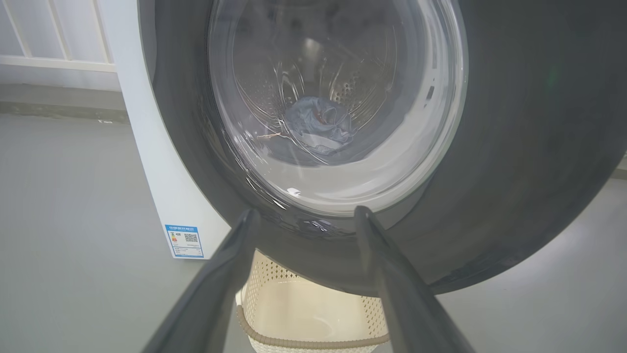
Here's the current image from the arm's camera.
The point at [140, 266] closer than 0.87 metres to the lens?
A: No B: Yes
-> B
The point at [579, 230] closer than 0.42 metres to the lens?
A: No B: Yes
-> A
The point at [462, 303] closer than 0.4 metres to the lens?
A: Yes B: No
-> B
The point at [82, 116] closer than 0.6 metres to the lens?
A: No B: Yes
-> A
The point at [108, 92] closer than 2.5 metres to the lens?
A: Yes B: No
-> A
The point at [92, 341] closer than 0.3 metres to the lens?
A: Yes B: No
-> B
